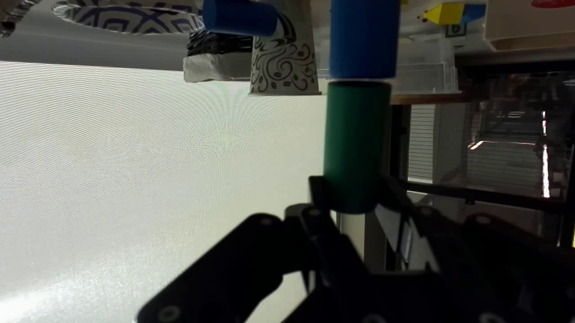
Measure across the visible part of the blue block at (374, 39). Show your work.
Physical size ~ 2.8 cm
Edge pixels: (330, 39), (398, 39)
Size in the image = 398 - 330 = 68 px
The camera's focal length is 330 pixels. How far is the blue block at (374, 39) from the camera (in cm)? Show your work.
Depth = focal length * physical size / size in the image = 330 * 2.8 / 68 = 13.6 cm
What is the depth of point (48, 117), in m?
0.540
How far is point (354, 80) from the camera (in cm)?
14.1
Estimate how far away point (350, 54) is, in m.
0.136
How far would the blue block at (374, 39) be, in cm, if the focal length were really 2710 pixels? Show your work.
Depth = focal length * physical size / size in the image = 2710 * 2.8 / 68 = 111.6 cm
